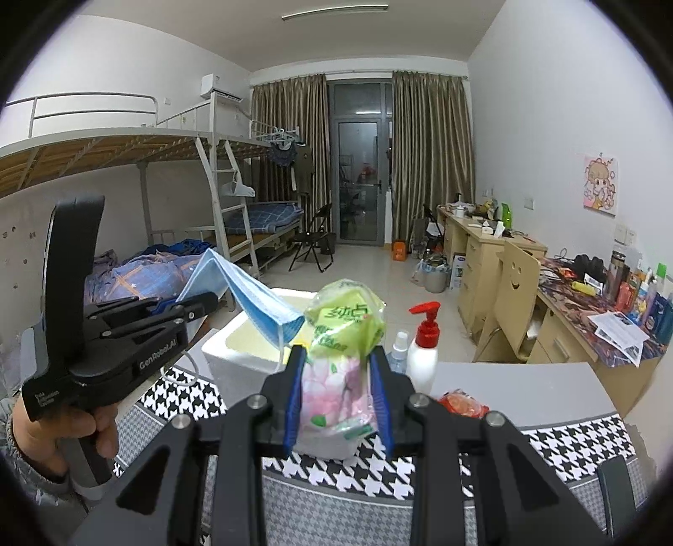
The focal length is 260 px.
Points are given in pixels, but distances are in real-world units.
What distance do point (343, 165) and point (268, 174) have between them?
1179mm

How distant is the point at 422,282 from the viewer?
253.9cm

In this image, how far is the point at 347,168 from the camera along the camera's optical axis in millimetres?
3600

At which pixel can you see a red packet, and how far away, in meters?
(462, 403), 0.333 meters

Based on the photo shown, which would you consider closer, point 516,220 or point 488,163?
point 516,220

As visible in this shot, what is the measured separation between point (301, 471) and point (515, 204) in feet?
8.394

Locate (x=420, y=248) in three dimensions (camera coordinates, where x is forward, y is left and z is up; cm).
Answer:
(326.6, -110.8, 49.9)

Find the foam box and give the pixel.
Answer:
[226, 353]

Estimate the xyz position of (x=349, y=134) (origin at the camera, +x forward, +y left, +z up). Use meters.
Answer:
(3.383, -0.186, 2.283)

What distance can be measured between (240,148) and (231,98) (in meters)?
1.341

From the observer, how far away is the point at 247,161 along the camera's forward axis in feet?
11.713

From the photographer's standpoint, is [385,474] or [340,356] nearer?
[340,356]

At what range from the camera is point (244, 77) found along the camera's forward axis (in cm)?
292.7

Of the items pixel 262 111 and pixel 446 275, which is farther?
pixel 262 111

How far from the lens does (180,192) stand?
2.389m

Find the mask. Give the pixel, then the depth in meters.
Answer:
(256, 298), 0.191 meters

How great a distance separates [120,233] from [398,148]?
3.487 metres

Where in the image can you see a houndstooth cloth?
(568, 445)

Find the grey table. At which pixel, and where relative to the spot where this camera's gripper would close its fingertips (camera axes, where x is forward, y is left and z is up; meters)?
(525, 382), offset (0.245, -0.364, -0.150)

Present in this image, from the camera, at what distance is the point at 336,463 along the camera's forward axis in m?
0.281

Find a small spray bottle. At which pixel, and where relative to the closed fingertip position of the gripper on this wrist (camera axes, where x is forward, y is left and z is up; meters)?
(398, 353), offset (0.218, -0.085, -0.057)

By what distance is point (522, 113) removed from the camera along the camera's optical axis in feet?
4.655

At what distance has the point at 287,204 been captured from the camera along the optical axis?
3.522 m
